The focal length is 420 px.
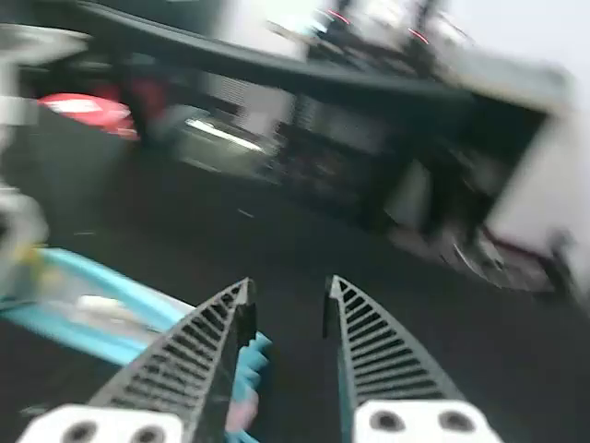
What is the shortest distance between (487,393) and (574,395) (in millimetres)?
85

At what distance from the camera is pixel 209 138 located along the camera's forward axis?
24.59 inches

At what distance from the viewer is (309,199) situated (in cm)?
54.5

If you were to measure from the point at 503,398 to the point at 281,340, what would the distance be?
7.75 inches

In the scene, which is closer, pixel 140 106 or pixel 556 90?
pixel 140 106

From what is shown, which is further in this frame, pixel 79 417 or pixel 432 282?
pixel 432 282

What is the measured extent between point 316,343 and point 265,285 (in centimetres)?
7.9

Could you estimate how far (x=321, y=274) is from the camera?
443 mm

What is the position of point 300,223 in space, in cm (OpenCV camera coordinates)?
(1.4, 0.9, 50.3)

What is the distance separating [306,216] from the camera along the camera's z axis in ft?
1.690

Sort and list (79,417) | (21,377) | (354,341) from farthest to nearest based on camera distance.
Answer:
1. (21,377)
2. (354,341)
3. (79,417)

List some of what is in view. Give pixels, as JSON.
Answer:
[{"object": "pouch", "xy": [84, 305]}]

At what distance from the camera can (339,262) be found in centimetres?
46.0

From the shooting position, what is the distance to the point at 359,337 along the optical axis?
0.099 metres

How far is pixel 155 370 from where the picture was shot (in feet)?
0.292

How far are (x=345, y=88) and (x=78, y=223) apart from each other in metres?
0.325

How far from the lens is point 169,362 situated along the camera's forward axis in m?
0.091

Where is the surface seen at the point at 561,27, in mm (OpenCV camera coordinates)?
(705, -489, 1079)
